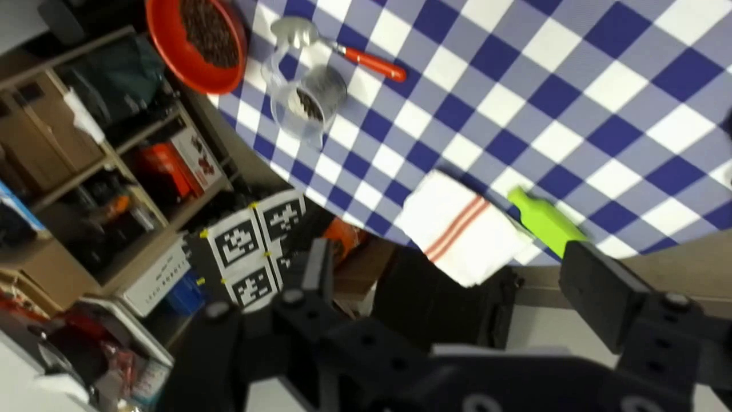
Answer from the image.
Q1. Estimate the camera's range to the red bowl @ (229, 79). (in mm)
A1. 660 mm

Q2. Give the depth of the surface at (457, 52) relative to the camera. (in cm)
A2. 50 cm

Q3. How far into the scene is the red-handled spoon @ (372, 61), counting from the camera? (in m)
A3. 0.55 m

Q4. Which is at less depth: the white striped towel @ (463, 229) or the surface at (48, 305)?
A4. the white striped towel @ (463, 229)

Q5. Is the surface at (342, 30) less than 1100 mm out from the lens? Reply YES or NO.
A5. YES

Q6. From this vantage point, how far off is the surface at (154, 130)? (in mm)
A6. 1692 mm

